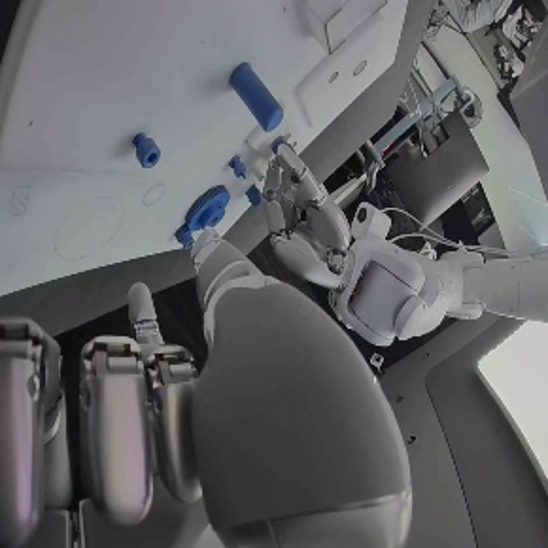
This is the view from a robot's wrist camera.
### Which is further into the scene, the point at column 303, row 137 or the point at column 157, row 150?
the point at column 303, row 137

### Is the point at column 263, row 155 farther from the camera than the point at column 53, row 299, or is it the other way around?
the point at column 263, row 155

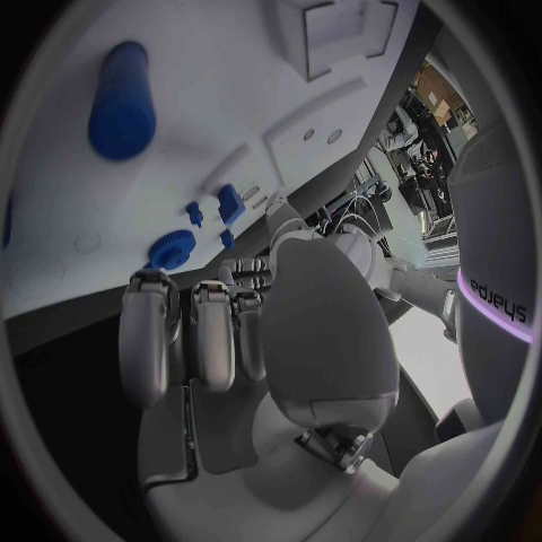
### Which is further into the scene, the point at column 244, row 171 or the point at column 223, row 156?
the point at column 244, row 171

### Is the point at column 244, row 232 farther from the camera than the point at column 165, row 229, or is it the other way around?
the point at column 244, row 232

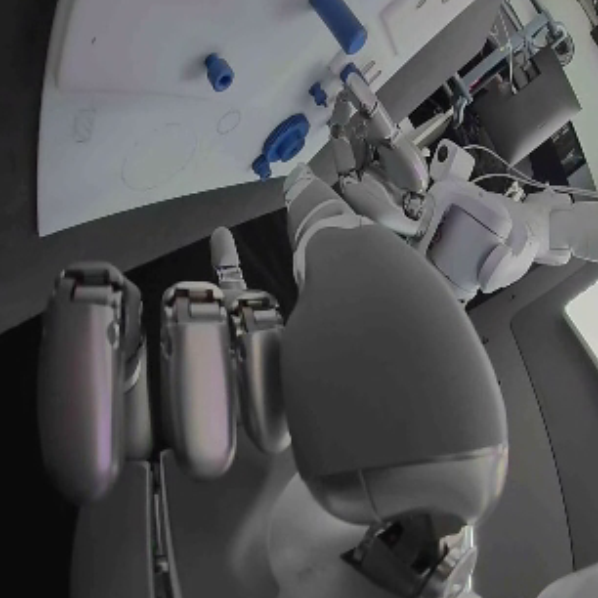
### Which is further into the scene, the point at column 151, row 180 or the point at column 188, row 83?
the point at column 151, row 180

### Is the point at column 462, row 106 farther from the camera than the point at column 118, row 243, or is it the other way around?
the point at column 462, row 106

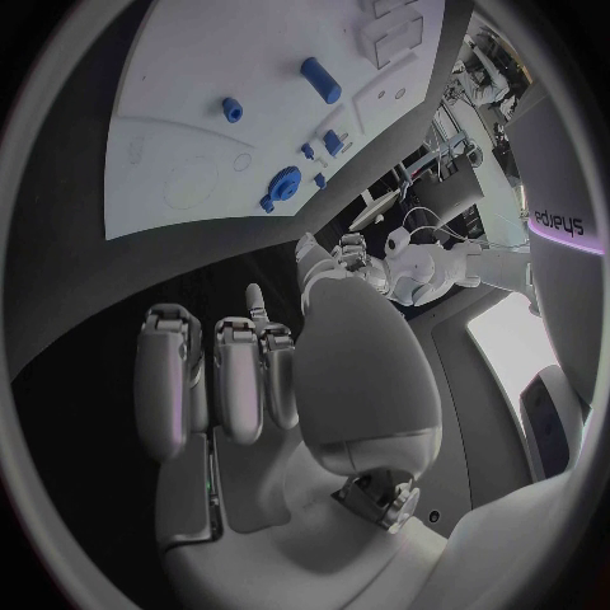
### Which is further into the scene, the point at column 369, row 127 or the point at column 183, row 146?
the point at column 369, row 127

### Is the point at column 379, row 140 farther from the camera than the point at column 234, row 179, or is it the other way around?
the point at column 379, row 140

